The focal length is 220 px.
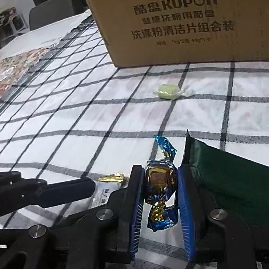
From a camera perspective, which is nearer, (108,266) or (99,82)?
(108,266)

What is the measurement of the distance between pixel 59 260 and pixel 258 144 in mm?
172

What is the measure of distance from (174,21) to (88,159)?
189 mm

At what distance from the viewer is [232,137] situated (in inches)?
7.40

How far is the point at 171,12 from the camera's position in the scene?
0.235m

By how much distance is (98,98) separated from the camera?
0.305 metres

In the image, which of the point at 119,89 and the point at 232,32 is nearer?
the point at 232,32

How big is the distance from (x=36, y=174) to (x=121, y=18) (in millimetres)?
223

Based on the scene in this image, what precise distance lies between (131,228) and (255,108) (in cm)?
18.0

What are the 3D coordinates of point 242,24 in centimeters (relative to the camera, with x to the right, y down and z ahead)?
(12.1, -12.4, 21.1)

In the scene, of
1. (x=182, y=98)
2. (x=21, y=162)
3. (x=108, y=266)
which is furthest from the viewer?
(x=21, y=162)

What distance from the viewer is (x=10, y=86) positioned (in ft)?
1.653

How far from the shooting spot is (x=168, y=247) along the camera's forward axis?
145 millimetres

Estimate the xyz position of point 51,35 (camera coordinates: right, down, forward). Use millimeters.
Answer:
(-316, -351, 729)

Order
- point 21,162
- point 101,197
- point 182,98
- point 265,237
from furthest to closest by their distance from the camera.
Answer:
point 21,162, point 182,98, point 101,197, point 265,237

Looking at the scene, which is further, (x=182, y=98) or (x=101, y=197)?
(x=182, y=98)

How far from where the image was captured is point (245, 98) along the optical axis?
211mm

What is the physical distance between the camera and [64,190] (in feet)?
0.559

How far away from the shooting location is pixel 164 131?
8.73 inches

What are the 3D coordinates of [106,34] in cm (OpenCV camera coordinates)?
(-4.2, -14.0, 29.5)

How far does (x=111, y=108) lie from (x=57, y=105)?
0.107 metres

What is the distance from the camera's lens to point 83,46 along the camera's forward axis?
19.11 inches

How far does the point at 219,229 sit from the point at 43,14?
3.959 feet
